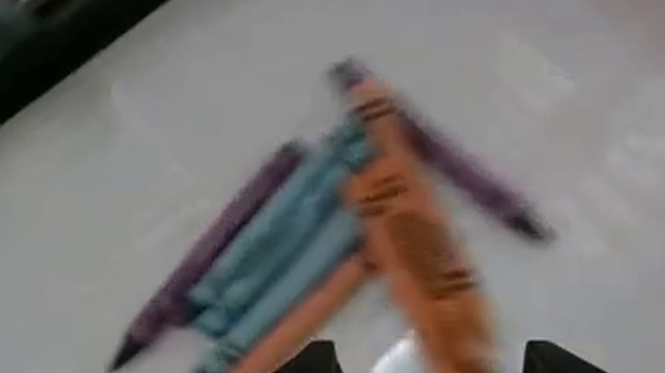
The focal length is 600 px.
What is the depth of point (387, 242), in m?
0.183
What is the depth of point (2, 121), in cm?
22.3
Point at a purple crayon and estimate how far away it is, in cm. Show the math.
Pixel: (169, 310)
Opposite edges: (129, 360), (302, 147)
Apparent size = sqrt((302 - 129)**2 + (360 - 147)**2) = 274 px
True size ~ 8.8 cm
Distance from the camera = focal length * true size / apparent size = 600 * 8.8 / 274 = 19.3 cm
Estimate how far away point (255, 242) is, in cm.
19.0
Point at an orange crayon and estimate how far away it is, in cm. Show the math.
Pixel: (413, 249)
Opposite edges: (385, 273), (452, 241)
Apparent size = sqrt((452 - 385)**2 + (273 - 241)**2) = 74 px
True size ~ 2.3 cm
Distance from the camera = focal length * true size / apparent size = 600 * 2.3 / 74 = 18.6 cm
